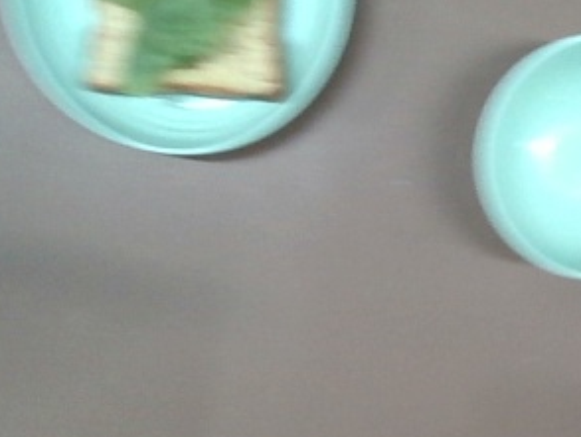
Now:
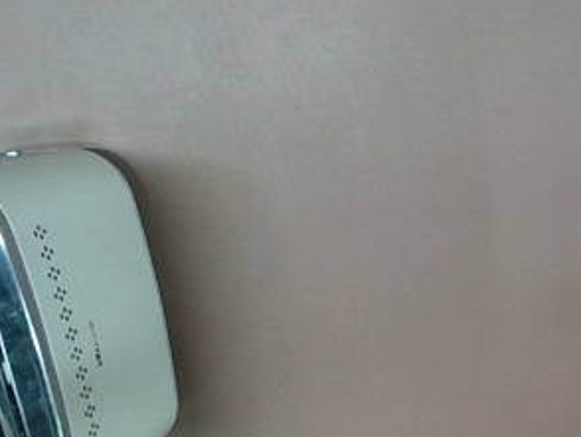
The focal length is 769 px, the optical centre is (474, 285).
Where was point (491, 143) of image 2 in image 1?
[219, 380]
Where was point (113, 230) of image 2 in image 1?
out of view
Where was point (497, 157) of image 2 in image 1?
[222, 397]
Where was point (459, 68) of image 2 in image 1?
[206, 287]
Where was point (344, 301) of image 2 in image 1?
out of view
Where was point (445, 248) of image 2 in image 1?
out of view
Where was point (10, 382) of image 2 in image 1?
out of view
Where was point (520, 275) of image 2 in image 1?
out of view
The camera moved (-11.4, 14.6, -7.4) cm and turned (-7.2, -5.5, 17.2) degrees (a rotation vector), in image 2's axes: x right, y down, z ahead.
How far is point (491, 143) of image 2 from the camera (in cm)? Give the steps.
Same point in image 1: (219, 380)
Lens distortion: small
With the camera's turn undone = (219, 380) rotated by (7.2, 5.5, -17.2) degrees = (324, 341)
Disparity in y = 341 - 143 = 198 px
Pixels from centre = 341 - 285 = 56 px
Depth = (focal length * move down - pixels from centre * move ahead) / disparity = (769 * 14.6 - 56 * (-7.4)) / 198 = (11227.4 - (-414.4)) / 198 = 11641.8 / 198 = 58.8 cm
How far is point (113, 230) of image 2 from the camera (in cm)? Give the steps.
Same point in image 1: out of view, so can't triangulate
Depth by eye: about 55.3 cm
